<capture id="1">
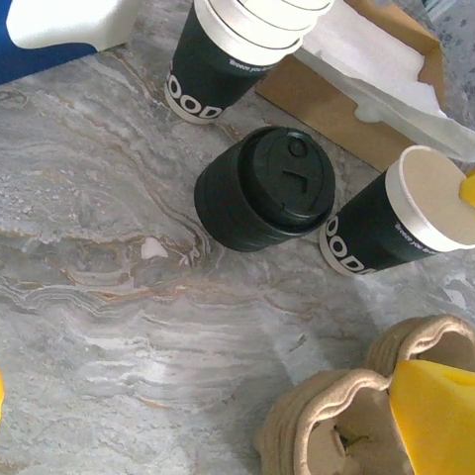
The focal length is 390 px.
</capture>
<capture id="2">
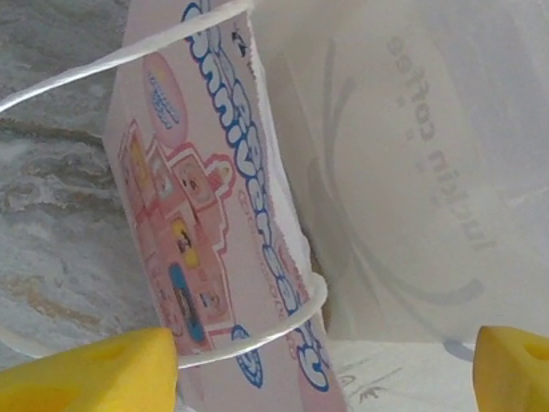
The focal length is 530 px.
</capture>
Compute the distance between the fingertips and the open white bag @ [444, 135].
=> 16.7 centimeters.
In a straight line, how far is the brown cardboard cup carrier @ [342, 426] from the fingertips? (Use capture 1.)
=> Estimated at 24.2 centimeters.
